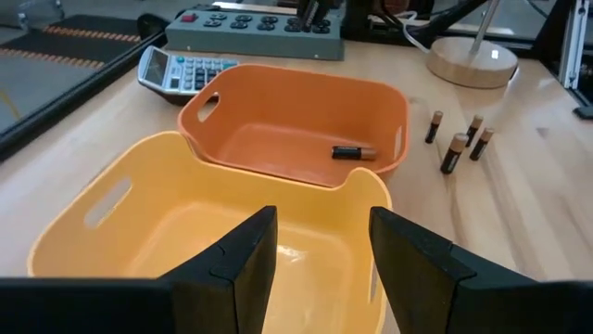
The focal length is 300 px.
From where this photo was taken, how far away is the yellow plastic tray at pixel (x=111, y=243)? 0.236 metres
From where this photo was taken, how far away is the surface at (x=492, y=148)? 0.382 metres
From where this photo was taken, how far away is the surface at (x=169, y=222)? 0.282 metres
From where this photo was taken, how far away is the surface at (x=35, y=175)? 0.328 metres
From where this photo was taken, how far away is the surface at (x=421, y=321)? 0.072 metres
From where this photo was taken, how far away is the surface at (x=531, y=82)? 0.522 metres
